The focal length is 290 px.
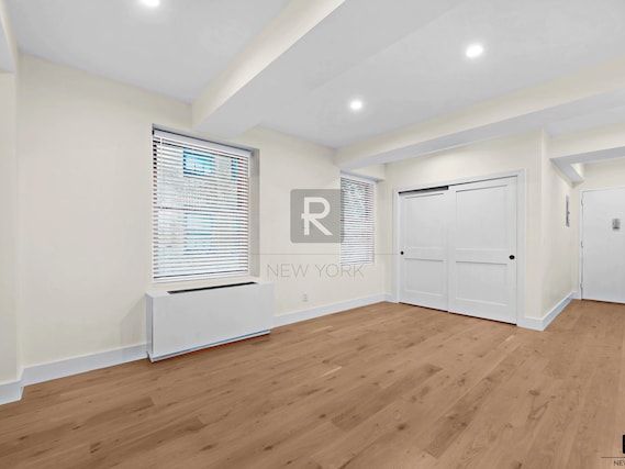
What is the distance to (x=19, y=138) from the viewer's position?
2.42m

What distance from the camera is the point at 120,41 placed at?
227 cm

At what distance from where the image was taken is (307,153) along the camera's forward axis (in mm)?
4494

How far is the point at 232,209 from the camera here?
3792 mm

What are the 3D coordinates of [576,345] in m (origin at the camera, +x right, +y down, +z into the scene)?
(2.94, 1.24, 3.24)

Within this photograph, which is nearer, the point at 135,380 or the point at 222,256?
the point at 135,380

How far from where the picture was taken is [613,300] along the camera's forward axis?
17.4 feet

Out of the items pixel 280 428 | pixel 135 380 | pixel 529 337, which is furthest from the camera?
pixel 529 337

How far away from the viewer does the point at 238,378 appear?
8.31 feet

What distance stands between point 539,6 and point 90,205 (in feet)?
12.4

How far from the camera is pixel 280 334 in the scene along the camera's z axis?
370cm

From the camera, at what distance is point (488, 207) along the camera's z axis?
4271 millimetres

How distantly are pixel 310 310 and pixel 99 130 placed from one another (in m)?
3.32

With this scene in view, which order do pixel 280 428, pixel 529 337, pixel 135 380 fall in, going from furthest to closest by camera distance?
pixel 529 337
pixel 135 380
pixel 280 428

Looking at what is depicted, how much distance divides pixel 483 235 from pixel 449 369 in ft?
7.95

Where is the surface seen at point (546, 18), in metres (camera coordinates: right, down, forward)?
(1.56, -1.44, 1.94)

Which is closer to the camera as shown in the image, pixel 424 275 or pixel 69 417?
pixel 69 417

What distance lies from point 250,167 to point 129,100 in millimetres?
1523

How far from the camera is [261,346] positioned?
3279mm

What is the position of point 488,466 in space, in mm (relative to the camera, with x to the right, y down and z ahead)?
(925, 1219, 1532)

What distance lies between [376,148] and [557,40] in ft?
7.44

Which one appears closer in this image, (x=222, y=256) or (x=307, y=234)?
(x=222, y=256)

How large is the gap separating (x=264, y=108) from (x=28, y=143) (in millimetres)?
1972
